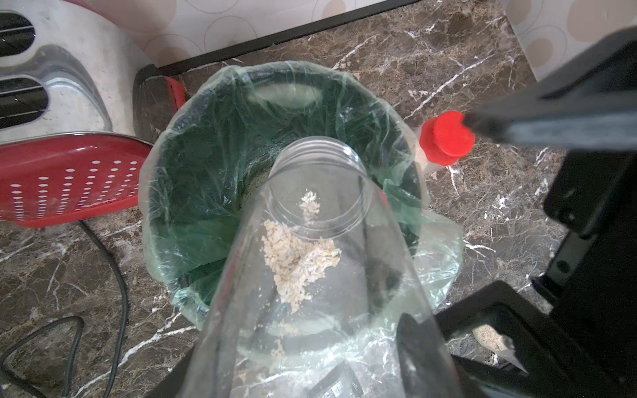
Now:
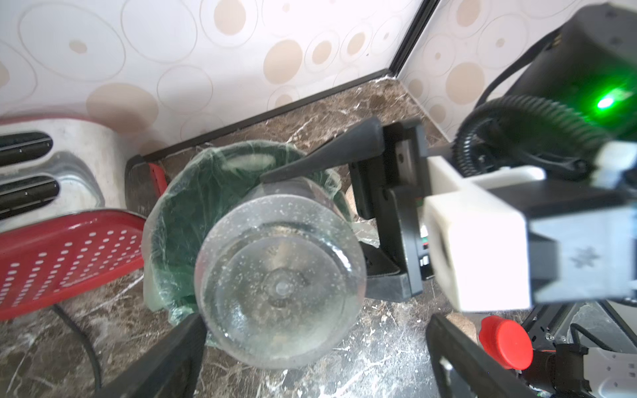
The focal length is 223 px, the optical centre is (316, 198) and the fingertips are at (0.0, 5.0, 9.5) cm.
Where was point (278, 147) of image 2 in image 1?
[331, 77]
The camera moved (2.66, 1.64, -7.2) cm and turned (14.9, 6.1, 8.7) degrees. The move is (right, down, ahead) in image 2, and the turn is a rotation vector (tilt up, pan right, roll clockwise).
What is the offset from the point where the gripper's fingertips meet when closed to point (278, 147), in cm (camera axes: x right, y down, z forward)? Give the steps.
In image 1: (331, 77)
Lens distortion: small
With the camera's turn undone = (331, 77) rotated by (-14.9, -6.1, -8.7) degrees = (294, 145)
Disparity in x = 294 - 278 = 16 px
Pixels from centre = 294 - 316 = -22 px
Depth = (focal length * move right - pixels from centre * move ahead) / disparity = (223 * 2.66 - (-22) * (-7.2)) / 16 = (593.18 - 158.4) / 16 = 434.78 / 16 = 27.2 cm
Right of the camera ≈ -4.6 cm
Down from the camera ≈ -5.9 cm
Offset = (right, down, depth) - fingertips = (-4.6, -5.9, 27.2) - (0.0, 5.0, 9.5) = (-4.6, -10.9, 17.7) cm
Between the fingers? no
